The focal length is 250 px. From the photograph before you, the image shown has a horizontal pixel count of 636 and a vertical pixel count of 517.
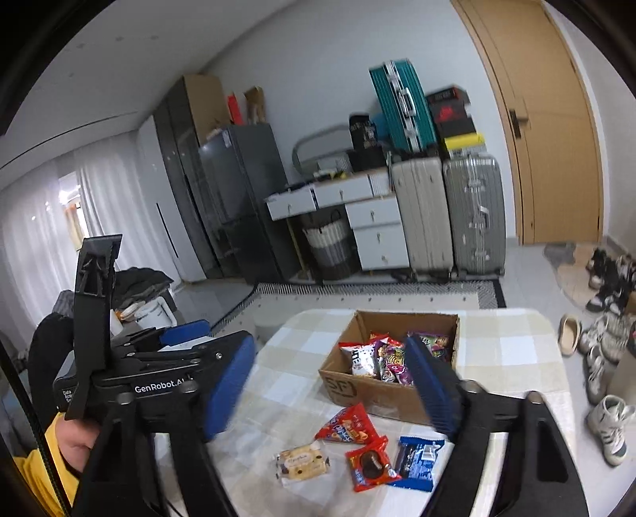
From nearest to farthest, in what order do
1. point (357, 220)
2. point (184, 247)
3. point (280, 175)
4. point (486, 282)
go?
point (486, 282)
point (357, 220)
point (280, 175)
point (184, 247)

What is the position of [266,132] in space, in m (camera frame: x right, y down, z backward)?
(-0.642, -1.460, -2.117)

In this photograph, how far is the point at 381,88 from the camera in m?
1.208

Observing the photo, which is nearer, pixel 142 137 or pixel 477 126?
pixel 477 126

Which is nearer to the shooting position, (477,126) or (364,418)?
(364,418)

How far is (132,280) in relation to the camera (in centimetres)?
150.5

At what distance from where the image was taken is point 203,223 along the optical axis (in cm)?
266.3

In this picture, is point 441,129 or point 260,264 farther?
point 260,264

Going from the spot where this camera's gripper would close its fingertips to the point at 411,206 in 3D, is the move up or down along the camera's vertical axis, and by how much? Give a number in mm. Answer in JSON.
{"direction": "up", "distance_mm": 502}

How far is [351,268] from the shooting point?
2151mm

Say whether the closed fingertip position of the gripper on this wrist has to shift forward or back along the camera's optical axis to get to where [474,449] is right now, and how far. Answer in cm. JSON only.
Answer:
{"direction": "back", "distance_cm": 7.9}

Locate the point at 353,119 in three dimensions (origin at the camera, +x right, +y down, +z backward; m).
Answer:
(0.165, -1.072, -1.423)

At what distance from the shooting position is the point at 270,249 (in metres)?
2.273

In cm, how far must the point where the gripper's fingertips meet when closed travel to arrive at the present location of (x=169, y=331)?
15.8

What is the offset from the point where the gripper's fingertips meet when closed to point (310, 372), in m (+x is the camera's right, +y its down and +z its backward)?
(-0.046, 0.191, -0.417)

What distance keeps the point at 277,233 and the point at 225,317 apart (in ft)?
3.117

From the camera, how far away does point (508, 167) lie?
4.989 feet

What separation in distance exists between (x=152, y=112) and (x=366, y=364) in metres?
3.924

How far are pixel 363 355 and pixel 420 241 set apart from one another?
1439 mm

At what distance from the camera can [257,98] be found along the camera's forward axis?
200.0 cm

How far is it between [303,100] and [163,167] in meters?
2.098

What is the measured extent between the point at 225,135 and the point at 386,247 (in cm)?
176.1

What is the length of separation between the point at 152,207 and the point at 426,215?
11.949 ft

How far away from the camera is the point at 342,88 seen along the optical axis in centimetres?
171.8

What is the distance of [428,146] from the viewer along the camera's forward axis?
51.63 inches

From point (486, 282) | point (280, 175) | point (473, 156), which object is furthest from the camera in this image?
point (280, 175)

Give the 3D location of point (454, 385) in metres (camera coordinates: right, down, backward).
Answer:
(0.051, 0.044, -0.082)
